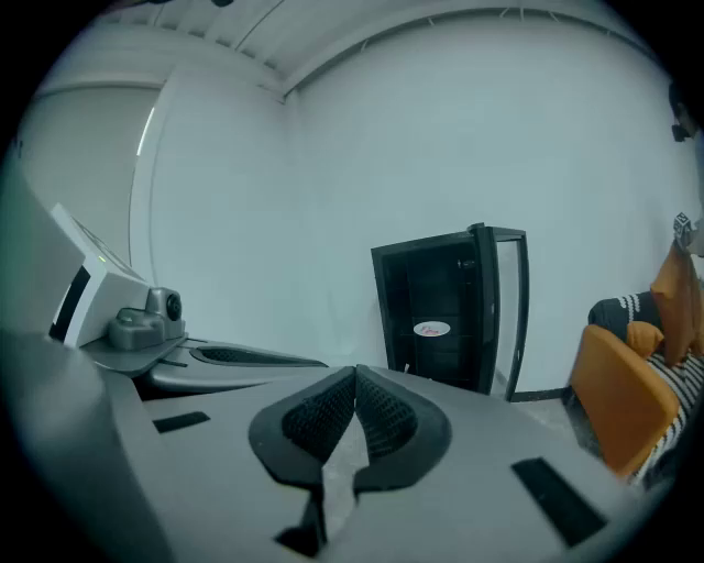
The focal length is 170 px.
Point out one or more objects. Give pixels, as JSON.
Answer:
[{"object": "plate", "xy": [432, 329]}]

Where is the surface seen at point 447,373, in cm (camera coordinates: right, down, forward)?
(56.0, 55.2, 85.1)

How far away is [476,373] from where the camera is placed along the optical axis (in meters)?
0.480

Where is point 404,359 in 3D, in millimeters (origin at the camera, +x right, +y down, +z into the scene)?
(256, 395, 786)

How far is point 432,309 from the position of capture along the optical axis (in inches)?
33.12

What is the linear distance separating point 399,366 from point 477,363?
1.170 feet

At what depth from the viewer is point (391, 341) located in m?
0.668

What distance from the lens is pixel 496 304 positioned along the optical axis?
40.5 cm

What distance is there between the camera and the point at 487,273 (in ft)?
1.343

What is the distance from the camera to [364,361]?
3.856ft

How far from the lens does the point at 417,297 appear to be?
0.875 m

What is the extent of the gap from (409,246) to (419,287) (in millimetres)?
370

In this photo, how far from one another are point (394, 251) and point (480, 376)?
22.01 inches

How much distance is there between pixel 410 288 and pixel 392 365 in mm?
416

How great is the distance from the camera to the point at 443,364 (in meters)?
0.857
